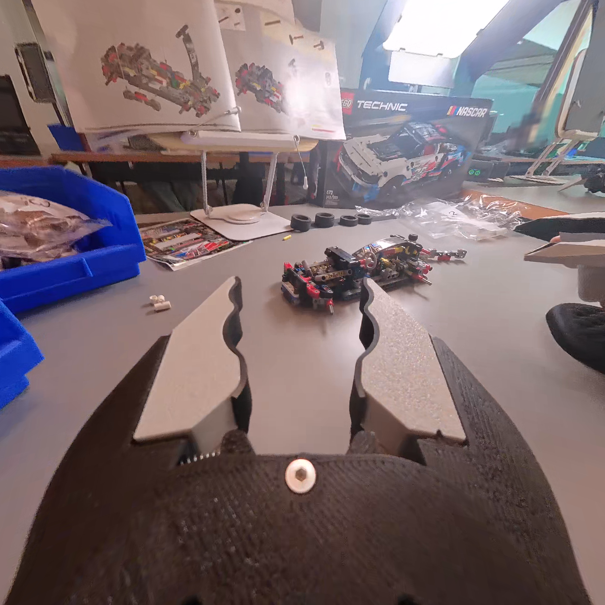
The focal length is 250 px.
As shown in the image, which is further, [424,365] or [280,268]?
[280,268]

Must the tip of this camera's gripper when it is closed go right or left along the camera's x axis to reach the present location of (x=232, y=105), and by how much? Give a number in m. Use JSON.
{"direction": "left", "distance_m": 0.116}

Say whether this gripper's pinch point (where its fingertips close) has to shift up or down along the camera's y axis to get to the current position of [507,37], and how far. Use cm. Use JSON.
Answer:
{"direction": "up", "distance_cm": 54.7}

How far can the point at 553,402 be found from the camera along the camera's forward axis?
0.223 meters

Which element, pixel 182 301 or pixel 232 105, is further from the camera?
pixel 232 105

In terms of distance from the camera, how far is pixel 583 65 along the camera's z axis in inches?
31.32

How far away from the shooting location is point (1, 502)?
14.5cm

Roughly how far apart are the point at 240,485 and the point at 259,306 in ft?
0.890

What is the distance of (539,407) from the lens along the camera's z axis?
21.8cm

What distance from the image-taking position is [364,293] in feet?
0.405

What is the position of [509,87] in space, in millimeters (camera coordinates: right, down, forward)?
(3050, -3175, 3748)

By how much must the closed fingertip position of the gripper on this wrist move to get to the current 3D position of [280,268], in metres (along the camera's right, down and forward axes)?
(-0.034, -0.039, 0.248)

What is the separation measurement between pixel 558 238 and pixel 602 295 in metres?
0.086

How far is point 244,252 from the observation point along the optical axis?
0.438m

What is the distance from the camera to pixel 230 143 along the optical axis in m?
0.442

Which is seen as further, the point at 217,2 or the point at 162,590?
the point at 217,2

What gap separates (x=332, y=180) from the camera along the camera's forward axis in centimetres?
67.2

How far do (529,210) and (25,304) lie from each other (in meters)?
0.911

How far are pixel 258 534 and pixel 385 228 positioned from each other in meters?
0.627

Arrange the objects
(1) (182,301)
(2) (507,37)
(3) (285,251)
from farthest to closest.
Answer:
(2) (507,37) → (3) (285,251) → (1) (182,301)

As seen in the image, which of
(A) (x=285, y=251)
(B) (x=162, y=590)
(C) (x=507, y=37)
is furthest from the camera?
(C) (x=507, y=37)

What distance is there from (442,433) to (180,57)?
551 millimetres

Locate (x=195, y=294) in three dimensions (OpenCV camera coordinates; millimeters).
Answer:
(-139, -11, 328)

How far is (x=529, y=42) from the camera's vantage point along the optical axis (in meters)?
3.529

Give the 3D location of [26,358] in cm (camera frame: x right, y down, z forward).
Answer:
(-20.1, 4.1, 18.4)

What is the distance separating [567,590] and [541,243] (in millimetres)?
744

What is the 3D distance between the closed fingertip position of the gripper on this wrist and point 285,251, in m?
0.315
